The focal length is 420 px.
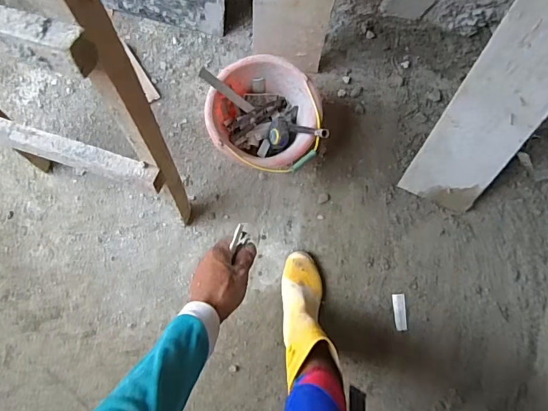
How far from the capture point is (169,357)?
0.444 metres

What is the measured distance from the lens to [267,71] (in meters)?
1.114

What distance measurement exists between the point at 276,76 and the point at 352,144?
0.311m

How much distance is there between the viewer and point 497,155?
1.110 meters

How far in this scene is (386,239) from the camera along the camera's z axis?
1.267m

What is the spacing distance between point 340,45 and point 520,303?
914 mm

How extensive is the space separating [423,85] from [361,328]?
0.744m

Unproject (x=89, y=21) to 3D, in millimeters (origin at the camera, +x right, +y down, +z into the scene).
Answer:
(-221, -221, 472)

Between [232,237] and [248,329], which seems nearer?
[232,237]

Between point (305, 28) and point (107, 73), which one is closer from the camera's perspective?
point (107, 73)

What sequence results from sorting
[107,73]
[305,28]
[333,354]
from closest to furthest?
1. [107,73]
2. [333,354]
3. [305,28]

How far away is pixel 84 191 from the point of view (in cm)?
125.3

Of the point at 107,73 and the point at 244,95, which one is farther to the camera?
the point at 244,95

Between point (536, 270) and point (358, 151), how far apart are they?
60.7 cm

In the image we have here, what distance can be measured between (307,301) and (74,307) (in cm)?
68.4

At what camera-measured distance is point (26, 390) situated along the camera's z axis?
1.237 meters

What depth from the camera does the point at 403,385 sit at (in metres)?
1.275

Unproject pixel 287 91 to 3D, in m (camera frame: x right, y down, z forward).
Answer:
(0.037, -0.329, 1.177)

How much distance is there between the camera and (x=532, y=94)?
0.979 m

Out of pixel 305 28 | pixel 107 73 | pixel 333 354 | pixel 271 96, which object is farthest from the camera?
pixel 271 96

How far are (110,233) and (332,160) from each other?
2.293 feet

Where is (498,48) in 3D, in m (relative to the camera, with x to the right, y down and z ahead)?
(0.490, -0.349, 0.927)

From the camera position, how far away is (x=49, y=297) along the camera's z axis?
1.250 meters
